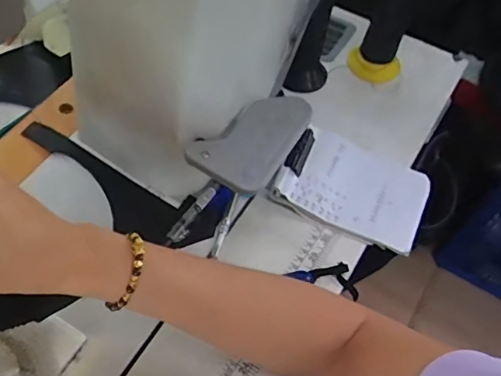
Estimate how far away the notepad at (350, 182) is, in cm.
51.1
